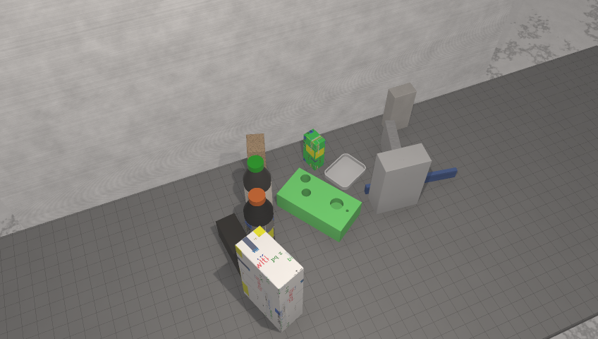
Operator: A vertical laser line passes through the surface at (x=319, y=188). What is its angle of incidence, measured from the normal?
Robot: Around 0 deg
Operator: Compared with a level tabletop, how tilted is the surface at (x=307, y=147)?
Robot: Around 90 deg
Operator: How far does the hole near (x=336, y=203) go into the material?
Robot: Around 1.5 cm
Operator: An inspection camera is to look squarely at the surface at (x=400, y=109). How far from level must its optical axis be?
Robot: Around 0 deg
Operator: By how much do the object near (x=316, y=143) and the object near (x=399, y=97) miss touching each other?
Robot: Around 17.4 cm
